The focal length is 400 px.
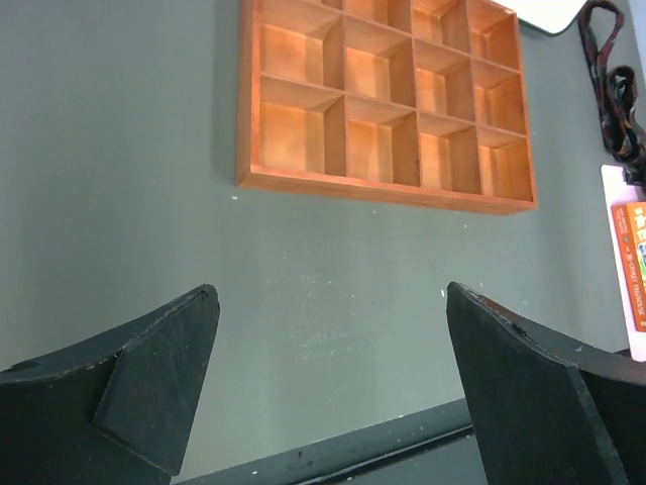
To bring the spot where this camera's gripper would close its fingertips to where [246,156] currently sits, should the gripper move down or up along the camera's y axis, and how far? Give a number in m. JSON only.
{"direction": "up", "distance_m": 0.091}

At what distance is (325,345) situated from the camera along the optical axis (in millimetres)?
373

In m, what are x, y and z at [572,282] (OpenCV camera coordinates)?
(0.346, 0.055, 0.552)

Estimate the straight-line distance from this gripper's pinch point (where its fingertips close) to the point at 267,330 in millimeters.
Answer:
216

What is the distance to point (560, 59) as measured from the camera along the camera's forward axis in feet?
2.007

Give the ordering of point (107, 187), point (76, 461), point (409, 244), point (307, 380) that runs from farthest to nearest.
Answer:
point (409, 244) > point (307, 380) > point (107, 187) > point (76, 461)

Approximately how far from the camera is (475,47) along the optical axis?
20.38 inches

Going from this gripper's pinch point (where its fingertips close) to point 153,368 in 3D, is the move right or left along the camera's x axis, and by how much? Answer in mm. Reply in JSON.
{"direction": "left", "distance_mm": 44}

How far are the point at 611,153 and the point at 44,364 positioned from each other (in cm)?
78.7

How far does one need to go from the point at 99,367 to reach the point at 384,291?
1.151 feet

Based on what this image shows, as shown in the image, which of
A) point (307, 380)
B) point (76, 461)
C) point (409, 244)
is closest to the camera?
point (76, 461)

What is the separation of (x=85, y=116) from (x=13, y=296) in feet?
0.472

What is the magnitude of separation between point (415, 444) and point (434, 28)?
488 millimetres

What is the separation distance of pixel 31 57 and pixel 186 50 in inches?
4.57

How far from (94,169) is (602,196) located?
0.686m

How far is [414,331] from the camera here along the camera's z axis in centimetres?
42.0

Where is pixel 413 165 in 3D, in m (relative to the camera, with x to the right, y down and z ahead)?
(0.088, -0.080, 0.406)

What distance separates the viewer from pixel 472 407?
0.121 meters

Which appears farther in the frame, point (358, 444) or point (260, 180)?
point (358, 444)

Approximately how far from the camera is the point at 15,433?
58 millimetres

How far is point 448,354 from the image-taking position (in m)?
0.438

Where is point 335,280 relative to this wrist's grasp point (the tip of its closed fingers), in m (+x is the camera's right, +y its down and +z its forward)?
(0.006, 0.017, 0.237)

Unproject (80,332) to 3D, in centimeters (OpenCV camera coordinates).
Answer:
(-18.3, 6.6, 28.7)

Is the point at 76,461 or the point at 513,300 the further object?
the point at 513,300

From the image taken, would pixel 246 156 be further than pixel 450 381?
No

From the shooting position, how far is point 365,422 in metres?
0.382

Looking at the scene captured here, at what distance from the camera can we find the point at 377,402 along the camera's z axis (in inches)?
15.34
